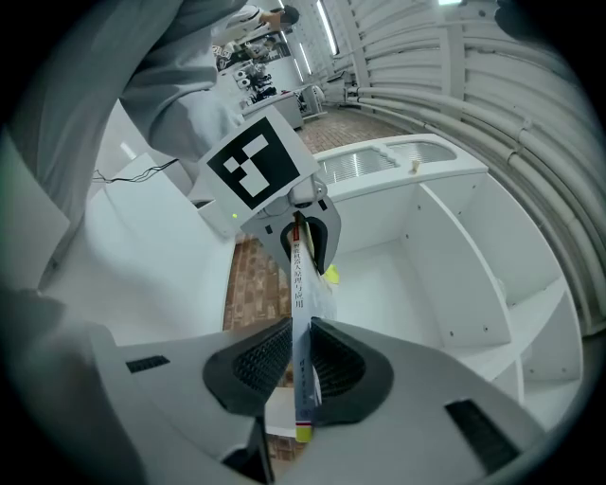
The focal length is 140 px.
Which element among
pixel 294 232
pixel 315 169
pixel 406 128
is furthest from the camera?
pixel 406 128

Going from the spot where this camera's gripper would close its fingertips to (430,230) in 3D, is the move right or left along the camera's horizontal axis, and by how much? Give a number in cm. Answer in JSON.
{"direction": "right", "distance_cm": 32.3}

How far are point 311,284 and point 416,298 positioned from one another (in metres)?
0.407

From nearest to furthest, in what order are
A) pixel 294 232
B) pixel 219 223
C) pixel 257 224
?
pixel 257 224
pixel 294 232
pixel 219 223

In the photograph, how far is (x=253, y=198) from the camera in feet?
0.353

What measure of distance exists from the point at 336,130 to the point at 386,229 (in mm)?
1806

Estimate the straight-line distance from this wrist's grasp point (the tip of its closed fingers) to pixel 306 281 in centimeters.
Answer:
3.8

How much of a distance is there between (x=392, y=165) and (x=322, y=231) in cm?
34.8

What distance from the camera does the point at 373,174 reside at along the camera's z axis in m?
0.313

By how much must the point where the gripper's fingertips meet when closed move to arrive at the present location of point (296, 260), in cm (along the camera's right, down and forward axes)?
(0.0, -3.7, 4.2)

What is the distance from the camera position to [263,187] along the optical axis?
0.105m

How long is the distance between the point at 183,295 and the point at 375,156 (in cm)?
81.2

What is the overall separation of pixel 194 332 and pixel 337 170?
72.4cm

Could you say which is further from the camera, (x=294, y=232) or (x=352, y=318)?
(x=352, y=318)

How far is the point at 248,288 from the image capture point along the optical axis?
64.3cm

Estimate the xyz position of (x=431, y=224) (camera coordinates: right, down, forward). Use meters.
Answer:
(0.310, -0.053, 0.277)

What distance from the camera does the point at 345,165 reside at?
0.396m

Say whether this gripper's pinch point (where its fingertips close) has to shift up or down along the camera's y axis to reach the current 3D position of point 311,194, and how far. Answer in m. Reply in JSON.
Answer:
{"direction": "up", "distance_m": 0.097}

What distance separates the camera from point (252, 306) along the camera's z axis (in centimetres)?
58.5

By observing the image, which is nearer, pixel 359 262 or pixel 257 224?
pixel 257 224

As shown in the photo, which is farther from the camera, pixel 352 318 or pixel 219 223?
pixel 219 223

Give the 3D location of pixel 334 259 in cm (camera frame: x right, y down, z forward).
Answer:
(11.4, 4.9, 51.4)

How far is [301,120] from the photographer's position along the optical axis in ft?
6.093

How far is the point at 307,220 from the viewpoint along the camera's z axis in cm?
16.4

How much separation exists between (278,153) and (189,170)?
125.2 centimetres

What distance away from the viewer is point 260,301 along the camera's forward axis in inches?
23.05

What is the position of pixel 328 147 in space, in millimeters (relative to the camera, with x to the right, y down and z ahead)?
(244, -984, 1247)
